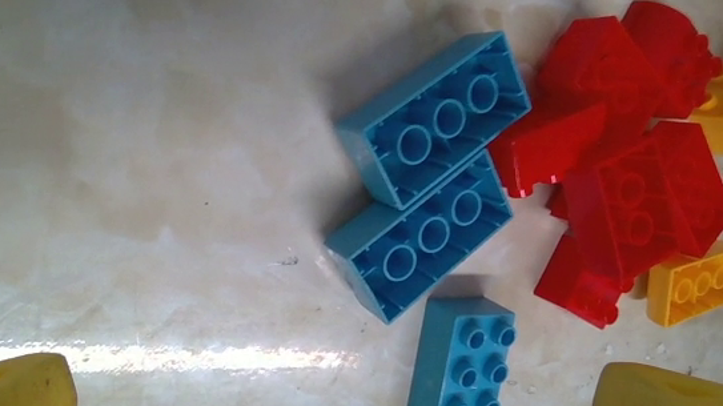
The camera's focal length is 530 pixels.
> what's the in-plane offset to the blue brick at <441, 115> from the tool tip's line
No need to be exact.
4 cm right / 2 cm up.
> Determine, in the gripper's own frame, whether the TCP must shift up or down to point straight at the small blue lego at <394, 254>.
Down.
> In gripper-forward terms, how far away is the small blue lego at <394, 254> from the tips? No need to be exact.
9 cm.
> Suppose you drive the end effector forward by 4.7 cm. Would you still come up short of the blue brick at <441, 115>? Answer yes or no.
Yes.
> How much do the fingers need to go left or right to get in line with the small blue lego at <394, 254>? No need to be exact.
2 cm right.
